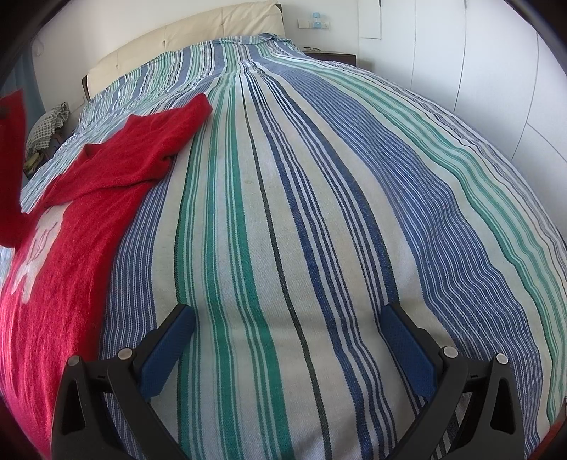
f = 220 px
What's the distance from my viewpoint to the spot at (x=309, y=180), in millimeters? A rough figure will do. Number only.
133

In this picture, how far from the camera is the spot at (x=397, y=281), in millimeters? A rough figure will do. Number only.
94

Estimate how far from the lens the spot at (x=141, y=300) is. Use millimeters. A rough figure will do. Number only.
96

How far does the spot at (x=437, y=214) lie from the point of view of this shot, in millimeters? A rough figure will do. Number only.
107

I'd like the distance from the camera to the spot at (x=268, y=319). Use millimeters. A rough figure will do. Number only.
90

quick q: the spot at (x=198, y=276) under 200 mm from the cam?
yes

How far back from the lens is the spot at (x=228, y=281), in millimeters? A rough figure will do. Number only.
99

